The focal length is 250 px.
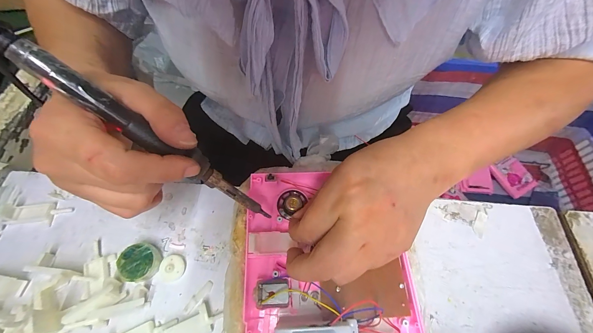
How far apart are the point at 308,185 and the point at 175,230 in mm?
143

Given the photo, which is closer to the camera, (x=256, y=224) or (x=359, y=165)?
(x=359, y=165)

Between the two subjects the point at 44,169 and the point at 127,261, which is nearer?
the point at 44,169

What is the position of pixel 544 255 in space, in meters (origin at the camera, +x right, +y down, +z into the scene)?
(0.249, 0.090, 0.254)

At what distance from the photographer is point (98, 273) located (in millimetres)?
233

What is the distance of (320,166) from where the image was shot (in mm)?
255

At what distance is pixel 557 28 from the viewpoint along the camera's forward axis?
0.19 meters

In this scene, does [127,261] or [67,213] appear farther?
[67,213]

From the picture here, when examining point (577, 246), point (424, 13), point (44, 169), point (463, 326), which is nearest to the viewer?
point (44, 169)

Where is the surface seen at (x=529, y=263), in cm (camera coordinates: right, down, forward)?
(23.1, 9.7, 25.0)

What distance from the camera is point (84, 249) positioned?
24.7 centimetres

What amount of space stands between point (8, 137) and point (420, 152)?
440mm

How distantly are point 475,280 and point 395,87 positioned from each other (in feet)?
0.66

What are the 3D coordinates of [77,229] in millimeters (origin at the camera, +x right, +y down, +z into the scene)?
(-222, 64, 256)

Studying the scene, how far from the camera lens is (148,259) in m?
0.23

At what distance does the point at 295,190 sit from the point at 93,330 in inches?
8.29

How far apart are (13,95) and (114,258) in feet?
0.87

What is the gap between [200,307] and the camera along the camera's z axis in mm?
219

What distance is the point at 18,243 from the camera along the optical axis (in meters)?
0.25

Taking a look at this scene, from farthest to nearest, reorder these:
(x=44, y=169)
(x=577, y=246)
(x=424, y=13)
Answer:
1. (x=577, y=246)
2. (x=424, y=13)
3. (x=44, y=169)

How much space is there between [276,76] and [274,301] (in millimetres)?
185

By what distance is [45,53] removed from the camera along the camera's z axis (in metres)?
0.13

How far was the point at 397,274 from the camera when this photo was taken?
20.5 centimetres
